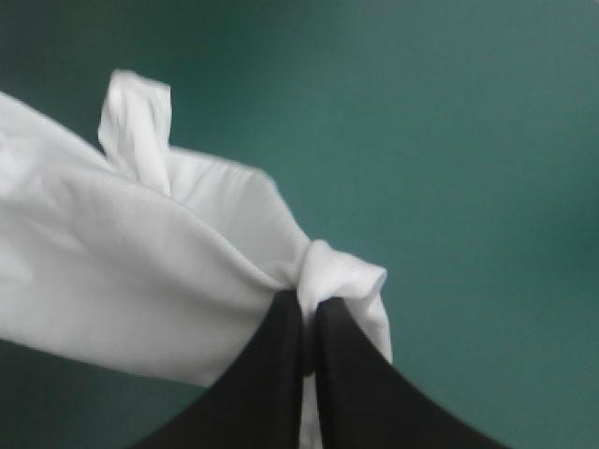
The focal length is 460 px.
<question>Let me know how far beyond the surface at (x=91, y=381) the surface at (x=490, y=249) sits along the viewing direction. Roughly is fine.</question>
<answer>0.08 m.</answer>
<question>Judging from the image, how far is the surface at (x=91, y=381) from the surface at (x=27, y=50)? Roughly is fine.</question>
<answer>0.28 m.</answer>
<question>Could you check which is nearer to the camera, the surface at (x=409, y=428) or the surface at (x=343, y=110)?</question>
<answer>The surface at (x=409, y=428).</answer>
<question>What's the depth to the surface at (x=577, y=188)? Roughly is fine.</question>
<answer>0.46 m.</answer>
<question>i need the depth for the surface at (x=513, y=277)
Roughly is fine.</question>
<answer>0.43 m.</answer>
